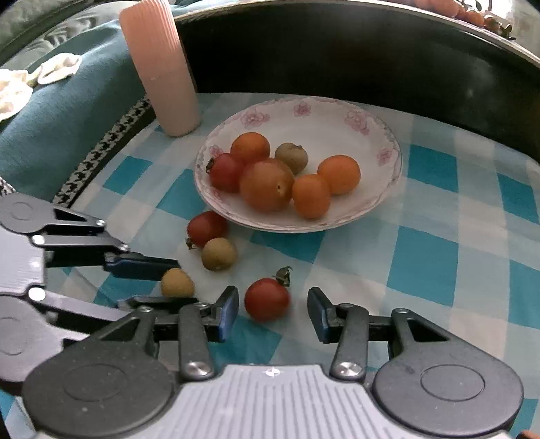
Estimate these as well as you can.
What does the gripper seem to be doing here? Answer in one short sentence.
It seems to be picking up a small, round red item.

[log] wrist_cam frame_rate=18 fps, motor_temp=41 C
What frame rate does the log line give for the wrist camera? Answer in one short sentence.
The log gives a frame rate of 18 fps.

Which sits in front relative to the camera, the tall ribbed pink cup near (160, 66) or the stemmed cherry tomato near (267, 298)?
The stemmed cherry tomato.

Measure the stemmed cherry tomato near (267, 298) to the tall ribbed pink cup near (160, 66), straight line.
248 millimetres.

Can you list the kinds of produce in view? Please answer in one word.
Tomatoes

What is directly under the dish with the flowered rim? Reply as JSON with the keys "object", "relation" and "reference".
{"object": "checked cloth", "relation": "under", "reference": "dish with the flowered rim"}

